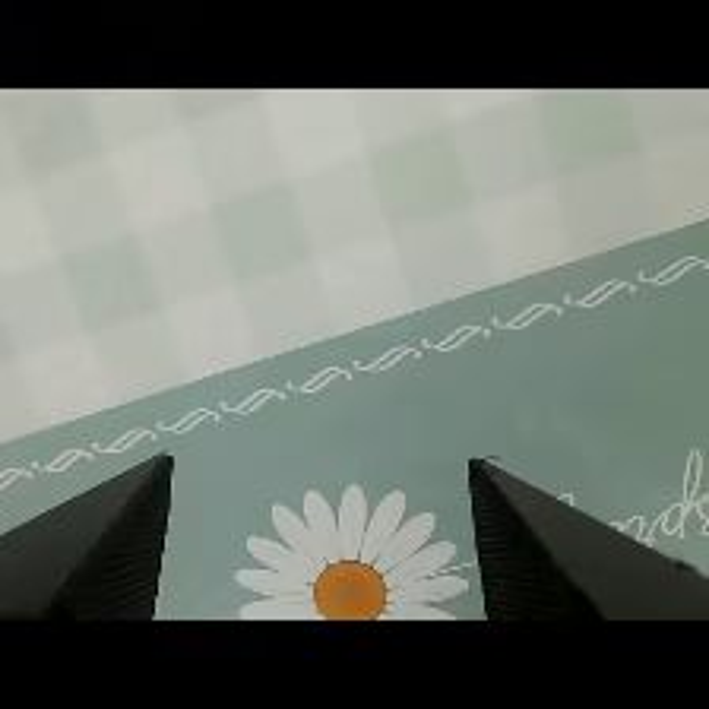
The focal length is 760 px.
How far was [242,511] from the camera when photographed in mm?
394

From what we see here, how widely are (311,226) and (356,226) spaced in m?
0.02

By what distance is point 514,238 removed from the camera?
36.0cm

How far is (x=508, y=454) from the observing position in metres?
0.38

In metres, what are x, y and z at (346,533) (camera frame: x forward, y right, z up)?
(0.392, 0.008, -0.086)

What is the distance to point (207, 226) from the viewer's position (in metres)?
0.37

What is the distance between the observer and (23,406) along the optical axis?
390mm

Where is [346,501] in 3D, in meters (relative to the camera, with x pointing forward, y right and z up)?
(0.389, 0.008, -0.069)

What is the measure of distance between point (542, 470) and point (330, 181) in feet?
0.58

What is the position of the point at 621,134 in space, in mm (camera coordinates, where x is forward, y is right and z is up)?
(348, 134, 107)

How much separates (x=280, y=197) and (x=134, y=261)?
7.8 cm

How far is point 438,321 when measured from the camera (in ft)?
1.21

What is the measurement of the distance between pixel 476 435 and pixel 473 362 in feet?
0.12

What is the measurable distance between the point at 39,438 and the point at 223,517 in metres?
0.10

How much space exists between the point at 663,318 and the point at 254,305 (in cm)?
19.6

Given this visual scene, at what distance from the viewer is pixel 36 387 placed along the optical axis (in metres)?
0.39

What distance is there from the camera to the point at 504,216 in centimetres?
35.8

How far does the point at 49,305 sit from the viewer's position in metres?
0.38
